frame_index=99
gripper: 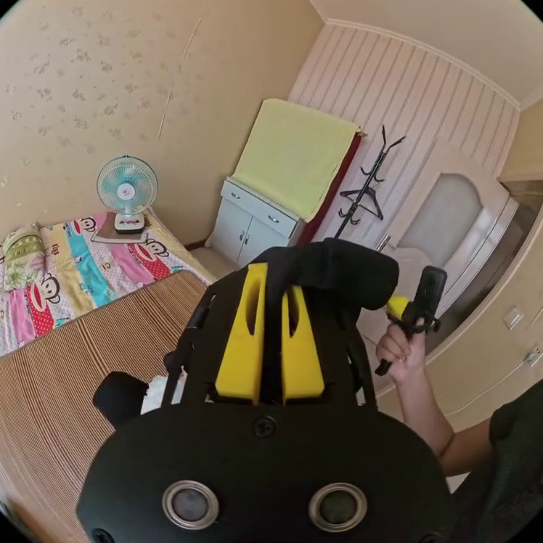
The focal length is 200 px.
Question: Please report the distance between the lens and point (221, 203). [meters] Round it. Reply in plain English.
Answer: The range from the camera to point (221, 203) is 2.2 meters.

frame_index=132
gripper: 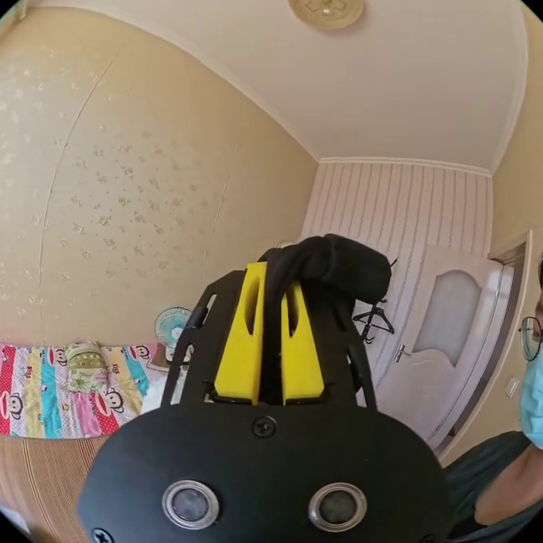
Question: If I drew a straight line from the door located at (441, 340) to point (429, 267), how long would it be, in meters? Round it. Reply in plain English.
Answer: From the door located at (441, 340) to point (429, 267) it is 0.8 meters.

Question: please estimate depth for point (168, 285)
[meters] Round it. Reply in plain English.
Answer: Relative to the camera, point (168, 285) sits at a depth of 1.7 meters.

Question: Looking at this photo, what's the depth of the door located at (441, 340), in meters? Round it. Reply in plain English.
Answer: The photo places the door located at (441, 340) at a depth of 1.7 meters.

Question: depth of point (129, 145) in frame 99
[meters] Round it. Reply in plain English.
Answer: The camera sees point (129, 145) in frame 99 at a depth of 1.1 meters.

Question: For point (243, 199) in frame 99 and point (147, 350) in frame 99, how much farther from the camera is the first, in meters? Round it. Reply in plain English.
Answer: Along the optical axis, point (243, 199) in frame 99 is offset behind point (147, 350) in frame 99 by 1.3 meters.

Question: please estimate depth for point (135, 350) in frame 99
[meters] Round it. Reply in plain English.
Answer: Point (135, 350) in frame 99 is at a depth of 0.7 meters.

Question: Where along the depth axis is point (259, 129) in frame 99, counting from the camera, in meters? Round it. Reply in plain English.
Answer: Measured from the camera, point (259, 129) in frame 99 is 1.8 meters away.

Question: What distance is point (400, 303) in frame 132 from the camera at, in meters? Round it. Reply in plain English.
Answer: Judging by eye, point (400, 303) in frame 132 is 2.0 meters from the camera.

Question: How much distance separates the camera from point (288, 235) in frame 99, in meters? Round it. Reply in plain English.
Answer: The camera is separated from point (288, 235) in frame 99 by 1.9 meters.

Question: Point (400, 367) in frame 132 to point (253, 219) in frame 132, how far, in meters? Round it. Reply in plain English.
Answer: distance from point (400, 367) in frame 132 to point (253, 219) in frame 132 is roughly 2.4 meters

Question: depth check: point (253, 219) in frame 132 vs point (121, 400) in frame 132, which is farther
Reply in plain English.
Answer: Between point (253, 219) in frame 132 and point (121, 400) in frame 132, the greater distance from the camera belongs to point (253, 219) in frame 132.

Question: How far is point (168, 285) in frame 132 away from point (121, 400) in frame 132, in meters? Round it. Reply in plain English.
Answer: The distance from point (168, 285) in frame 132 to point (121, 400) in frame 132 is 1.0 meters.

